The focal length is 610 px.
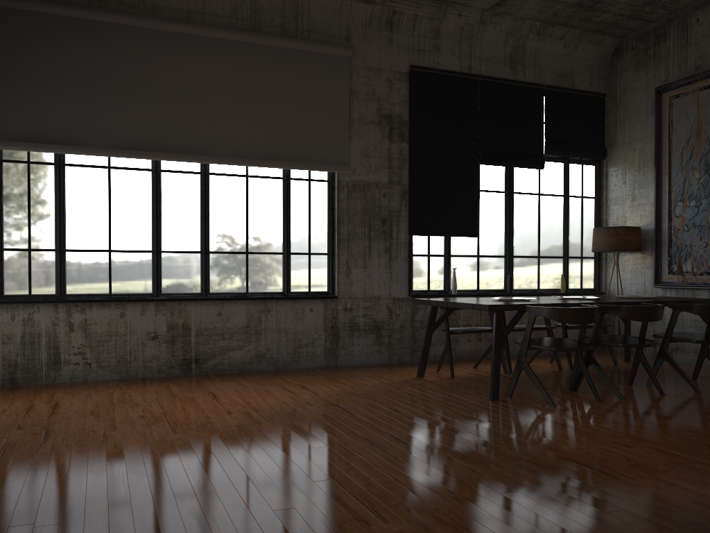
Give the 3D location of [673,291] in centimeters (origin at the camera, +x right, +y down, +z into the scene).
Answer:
(487, 8, 940)

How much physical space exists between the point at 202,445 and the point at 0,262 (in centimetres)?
415

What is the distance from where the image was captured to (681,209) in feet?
30.2

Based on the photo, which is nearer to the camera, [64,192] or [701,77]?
[64,192]

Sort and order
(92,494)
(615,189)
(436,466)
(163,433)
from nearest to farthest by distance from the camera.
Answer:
1. (92,494)
2. (436,466)
3. (163,433)
4. (615,189)

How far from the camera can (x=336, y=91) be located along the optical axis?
8613 millimetres

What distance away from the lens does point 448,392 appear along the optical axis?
22.4 feet

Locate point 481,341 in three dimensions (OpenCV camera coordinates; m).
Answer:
(1.99, 0.87, 9.68)

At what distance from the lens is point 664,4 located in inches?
355

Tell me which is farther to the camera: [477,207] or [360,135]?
[477,207]

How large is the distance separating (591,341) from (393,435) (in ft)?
9.59

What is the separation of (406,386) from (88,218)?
439 cm

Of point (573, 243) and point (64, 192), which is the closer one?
point (64, 192)

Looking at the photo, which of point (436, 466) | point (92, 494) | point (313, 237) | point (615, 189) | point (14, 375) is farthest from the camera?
point (615, 189)

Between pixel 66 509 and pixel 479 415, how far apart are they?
360 centimetres

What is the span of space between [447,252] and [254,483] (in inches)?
246

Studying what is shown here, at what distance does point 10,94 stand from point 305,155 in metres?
3.59

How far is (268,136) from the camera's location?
827 cm

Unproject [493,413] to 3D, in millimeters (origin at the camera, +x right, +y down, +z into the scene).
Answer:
(1303, 1201, 5790)

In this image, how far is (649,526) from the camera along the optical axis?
3218 millimetres

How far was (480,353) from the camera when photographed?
9681mm

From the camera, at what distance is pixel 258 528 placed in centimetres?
319

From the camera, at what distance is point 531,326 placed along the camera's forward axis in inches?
249
